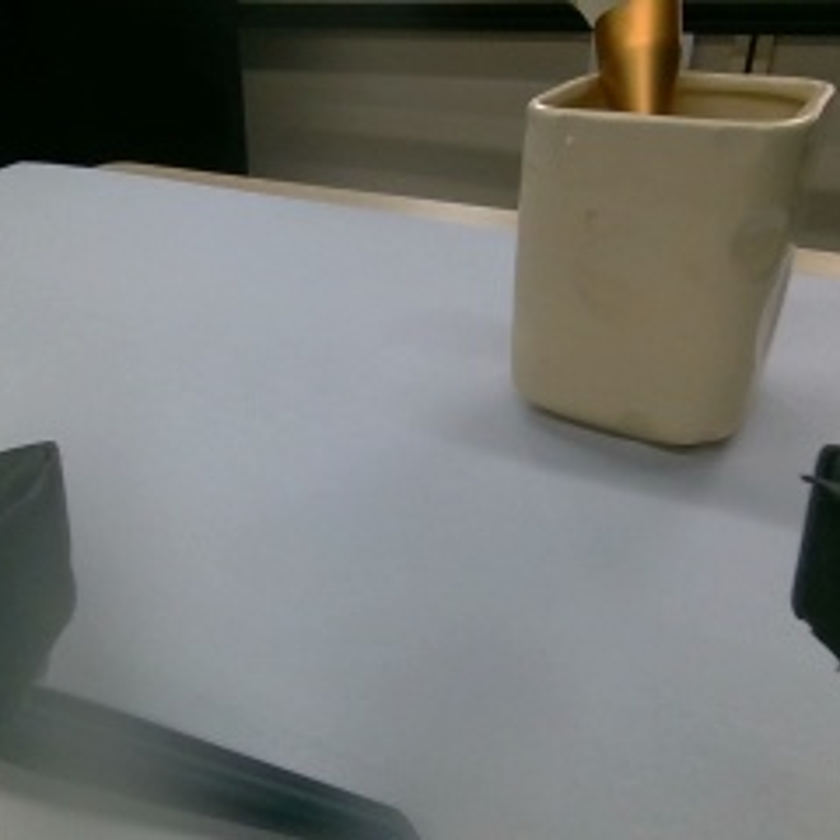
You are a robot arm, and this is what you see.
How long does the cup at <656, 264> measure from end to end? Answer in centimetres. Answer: 13.1 cm.
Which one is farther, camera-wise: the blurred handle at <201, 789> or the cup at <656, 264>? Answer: The cup.
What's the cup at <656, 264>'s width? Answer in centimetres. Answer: 8.1 cm.
